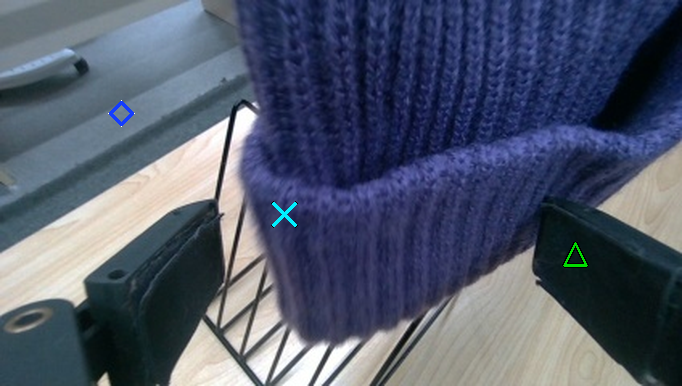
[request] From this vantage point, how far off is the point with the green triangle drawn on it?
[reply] Around 2.9 inches
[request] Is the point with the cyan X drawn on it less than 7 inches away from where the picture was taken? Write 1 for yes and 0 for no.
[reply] 1
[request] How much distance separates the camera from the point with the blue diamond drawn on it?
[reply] Around 52.9 inches
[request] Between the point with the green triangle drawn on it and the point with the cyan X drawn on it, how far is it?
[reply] Around 2.6 inches
